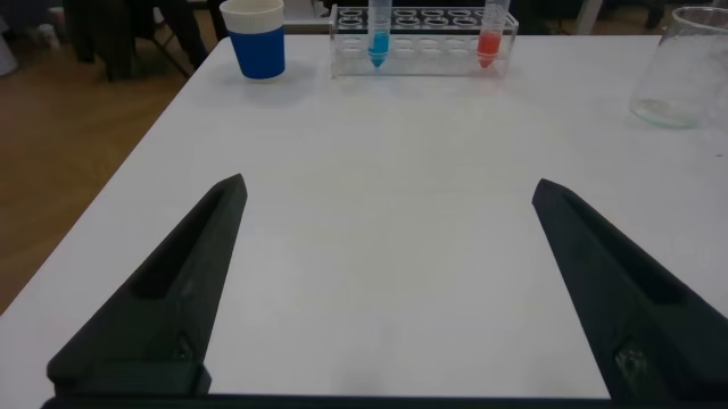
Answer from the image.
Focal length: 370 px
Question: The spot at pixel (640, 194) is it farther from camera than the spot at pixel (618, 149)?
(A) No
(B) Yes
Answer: (A)

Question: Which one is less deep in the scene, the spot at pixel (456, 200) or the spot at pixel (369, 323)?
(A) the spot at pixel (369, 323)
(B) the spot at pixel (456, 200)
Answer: (A)

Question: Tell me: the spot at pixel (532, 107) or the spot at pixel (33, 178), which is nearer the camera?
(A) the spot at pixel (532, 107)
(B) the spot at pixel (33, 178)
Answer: (A)

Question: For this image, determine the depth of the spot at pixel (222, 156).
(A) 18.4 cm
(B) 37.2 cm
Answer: (B)

